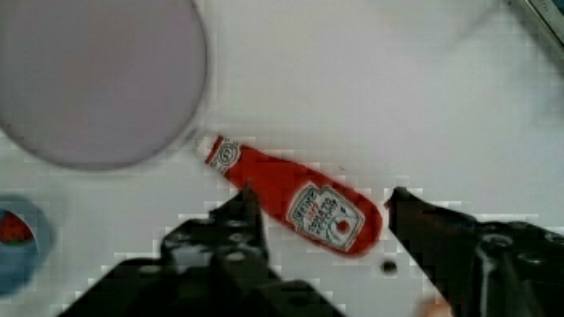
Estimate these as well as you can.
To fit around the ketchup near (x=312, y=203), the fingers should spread six centimetres.
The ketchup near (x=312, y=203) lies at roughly fifty-one centimetres from the camera.
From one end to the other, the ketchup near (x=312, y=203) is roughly twenty-one centimetres.
